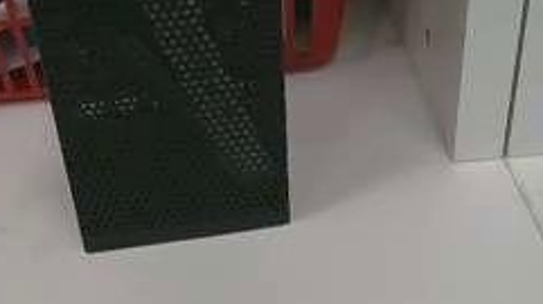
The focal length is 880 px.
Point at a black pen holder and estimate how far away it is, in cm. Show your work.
Pixel: (161, 46)
Edges: (42, 65), (280, 27)
Size in the image = √((280 - 42)² + (65 - 27)²) = 241 px
Physical size ≈ 7.0 cm
Depth = focal length × physical size / size in the image = 880 × 7.0 / 241 = 25.6 cm
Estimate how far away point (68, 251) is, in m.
0.303
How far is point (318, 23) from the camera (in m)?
0.361
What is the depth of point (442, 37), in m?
0.319
